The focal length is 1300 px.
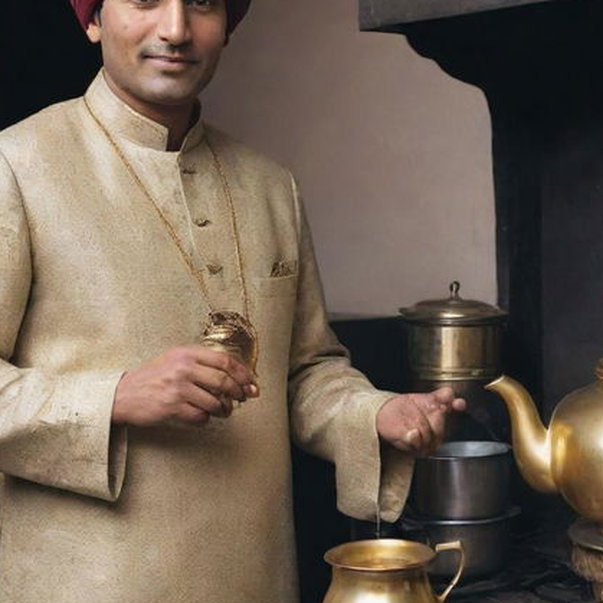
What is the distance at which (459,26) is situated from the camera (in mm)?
1905

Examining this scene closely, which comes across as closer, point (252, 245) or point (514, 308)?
point (252, 245)

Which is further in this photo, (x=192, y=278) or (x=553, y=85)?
(x=553, y=85)

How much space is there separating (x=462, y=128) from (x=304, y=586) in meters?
0.98

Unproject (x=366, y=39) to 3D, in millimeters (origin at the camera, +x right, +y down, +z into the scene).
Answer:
(146, -589, 2926)

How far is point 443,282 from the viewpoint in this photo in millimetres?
2700

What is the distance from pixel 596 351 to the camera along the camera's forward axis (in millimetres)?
2183

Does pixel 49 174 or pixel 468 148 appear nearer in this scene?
pixel 49 174

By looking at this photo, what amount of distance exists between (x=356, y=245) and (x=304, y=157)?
1.02ft

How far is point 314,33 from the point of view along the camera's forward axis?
310 cm

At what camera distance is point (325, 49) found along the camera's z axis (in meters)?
3.06

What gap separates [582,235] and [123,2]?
934 mm

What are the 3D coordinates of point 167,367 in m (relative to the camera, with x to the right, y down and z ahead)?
(-0.15, 0.08, 1.52)

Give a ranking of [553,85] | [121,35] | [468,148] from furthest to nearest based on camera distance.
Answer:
1. [468,148]
2. [553,85]
3. [121,35]

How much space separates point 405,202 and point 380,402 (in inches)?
44.3

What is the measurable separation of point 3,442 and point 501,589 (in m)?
0.76

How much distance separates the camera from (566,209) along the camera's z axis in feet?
7.26

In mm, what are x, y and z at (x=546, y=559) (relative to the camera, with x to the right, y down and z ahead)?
(388, 408, 2051)

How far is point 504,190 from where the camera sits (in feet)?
7.29

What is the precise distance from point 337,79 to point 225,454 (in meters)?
1.52

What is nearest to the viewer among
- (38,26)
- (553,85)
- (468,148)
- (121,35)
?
(121,35)

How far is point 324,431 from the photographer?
5.94 feet

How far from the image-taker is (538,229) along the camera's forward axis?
226cm
